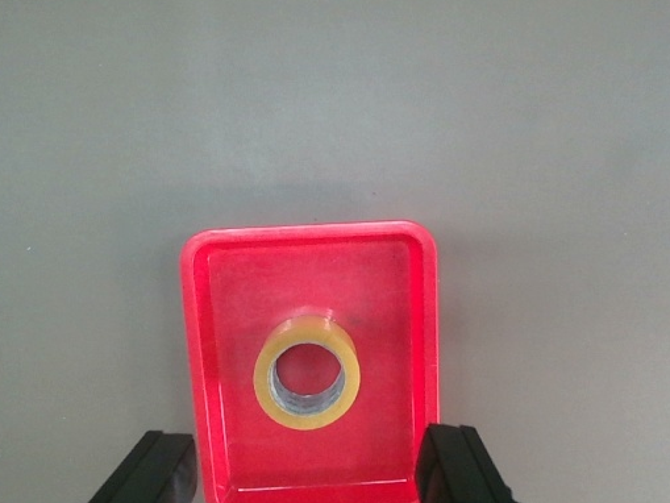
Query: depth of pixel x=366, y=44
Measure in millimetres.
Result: Roughly 530mm.
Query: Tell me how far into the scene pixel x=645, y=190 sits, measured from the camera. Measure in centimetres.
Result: About 54.9cm from the camera.
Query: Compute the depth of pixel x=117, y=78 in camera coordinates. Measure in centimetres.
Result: I'd say 53.2cm.
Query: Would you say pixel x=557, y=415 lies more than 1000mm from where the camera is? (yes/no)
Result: no
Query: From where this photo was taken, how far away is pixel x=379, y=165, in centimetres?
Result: Roughly 54.4cm from the viewpoint.
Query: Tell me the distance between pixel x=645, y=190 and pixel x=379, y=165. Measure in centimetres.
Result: Somewhere around 29.2cm.
